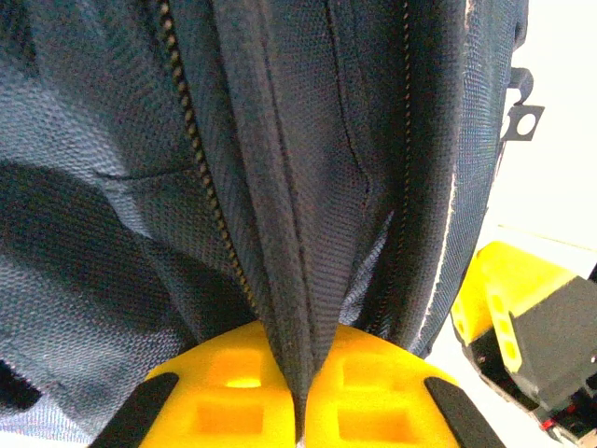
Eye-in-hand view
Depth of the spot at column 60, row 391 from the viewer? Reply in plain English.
Along the camera's viewing axis, the spot at column 60, row 391 is 3.0 inches out.
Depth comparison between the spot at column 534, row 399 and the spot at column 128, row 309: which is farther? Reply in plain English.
Of the spot at column 534, row 399 and the spot at column 128, row 309, the one sitting further away is the spot at column 534, row 399.
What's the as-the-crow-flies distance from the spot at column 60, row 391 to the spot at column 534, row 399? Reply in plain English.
The direct distance between the spot at column 60, row 391 and the spot at column 534, row 399 works out to 7.8 inches.
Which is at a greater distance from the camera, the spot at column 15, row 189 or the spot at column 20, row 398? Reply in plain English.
Measured from the camera, the farther of the spot at column 15, row 189 and the spot at column 20, row 398 is the spot at column 20, row 398.
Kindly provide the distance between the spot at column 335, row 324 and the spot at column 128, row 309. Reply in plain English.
As the crow flies, the spot at column 335, row 324 to the spot at column 128, row 309 is 1.6 inches.
